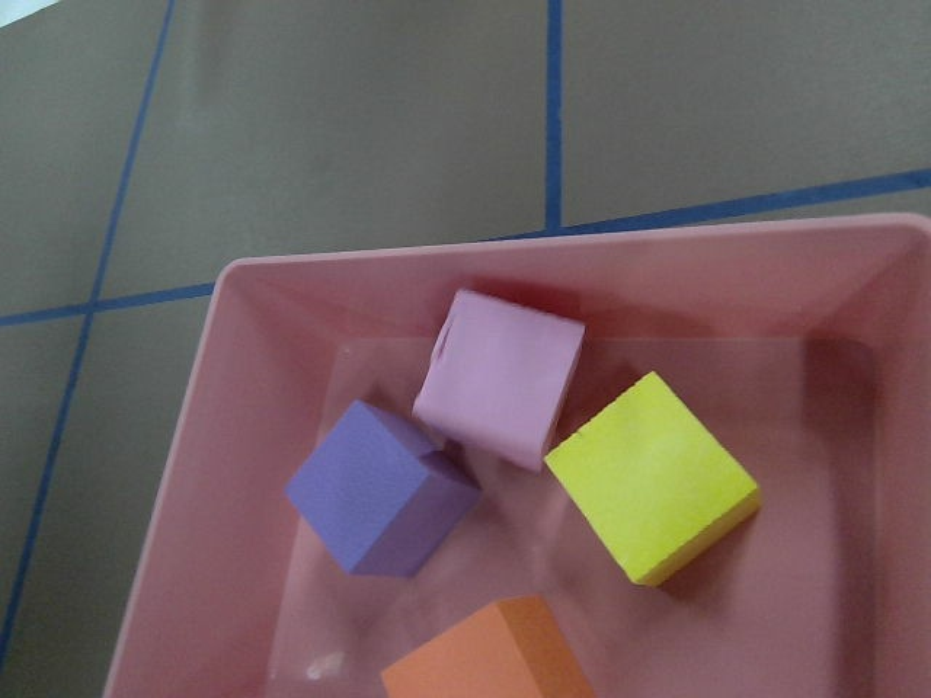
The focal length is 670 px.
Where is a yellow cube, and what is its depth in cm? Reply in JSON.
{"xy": [655, 483], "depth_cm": 27.3}
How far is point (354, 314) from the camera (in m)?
0.38
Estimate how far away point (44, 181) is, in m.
0.58
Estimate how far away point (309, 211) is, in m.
0.47
